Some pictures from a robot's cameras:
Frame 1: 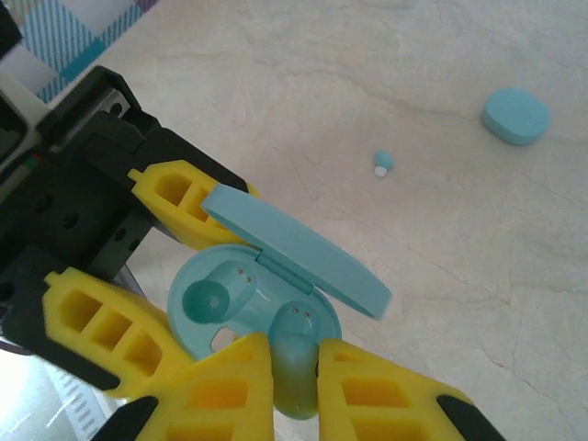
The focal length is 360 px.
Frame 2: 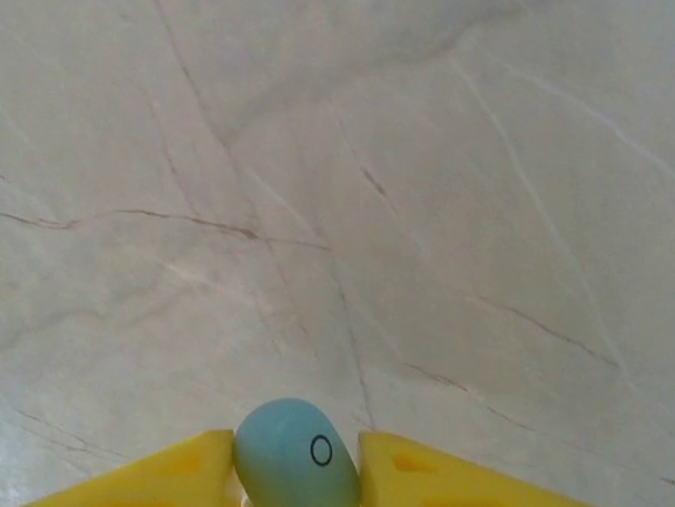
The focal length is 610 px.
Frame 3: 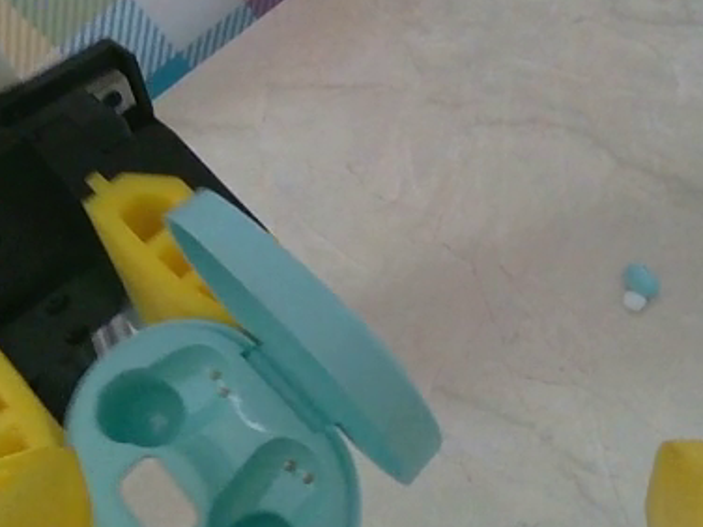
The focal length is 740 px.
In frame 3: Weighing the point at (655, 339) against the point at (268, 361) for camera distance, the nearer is the point at (268, 361).
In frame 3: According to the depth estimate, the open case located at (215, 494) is 12.5 cm from the camera.
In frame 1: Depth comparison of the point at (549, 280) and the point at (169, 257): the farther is the point at (169, 257).
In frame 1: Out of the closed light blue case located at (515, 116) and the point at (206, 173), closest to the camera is the point at (206, 173).
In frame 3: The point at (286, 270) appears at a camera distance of 10.7 cm.
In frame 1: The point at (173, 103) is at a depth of 49.1 cm.
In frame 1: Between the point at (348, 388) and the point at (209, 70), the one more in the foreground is the point at (348, 388).
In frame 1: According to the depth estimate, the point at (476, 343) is 31.9 cm from the camera.
